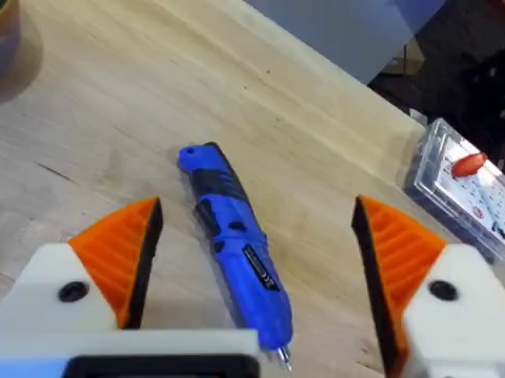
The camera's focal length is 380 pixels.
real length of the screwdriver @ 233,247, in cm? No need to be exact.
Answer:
20 cm
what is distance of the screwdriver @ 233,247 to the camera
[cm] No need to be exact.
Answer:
35 cm
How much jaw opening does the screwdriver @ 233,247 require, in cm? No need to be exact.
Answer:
5 cm
